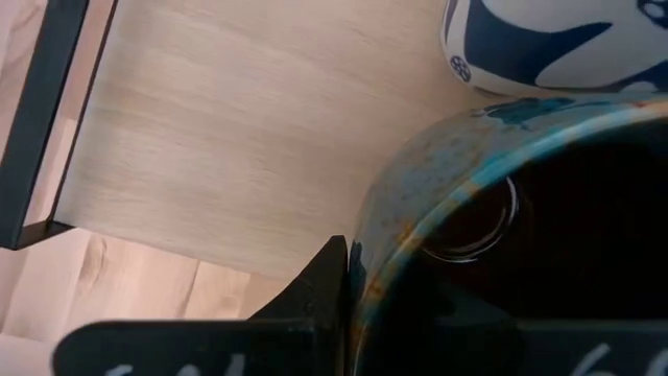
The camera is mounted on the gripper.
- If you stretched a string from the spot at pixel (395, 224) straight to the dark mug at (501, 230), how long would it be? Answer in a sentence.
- The real-world distance between the spot at pixel (395, 224) and the dark mug at (501, 230) is approximately 9.9 cm.
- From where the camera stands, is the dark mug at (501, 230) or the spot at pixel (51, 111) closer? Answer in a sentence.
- Of the two, the dark mug at (501, 230) and the spot at pixel (51, 111), the one nearest the camera is the spot at pixel (51, 111).
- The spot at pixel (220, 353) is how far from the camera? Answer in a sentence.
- The distance from the camera to the spot at pixel (220, 353) is 3.5 cm.
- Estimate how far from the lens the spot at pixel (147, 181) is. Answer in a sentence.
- The range from the camera to the spot at pixel (147, 181) is 15.5 cm.
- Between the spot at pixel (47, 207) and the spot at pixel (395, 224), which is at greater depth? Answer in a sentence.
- Of the spot at pixel (47, 207) and the spot at pixel (395, 224), the more distant from the viewpoint is the spot at pixel (47, 207).
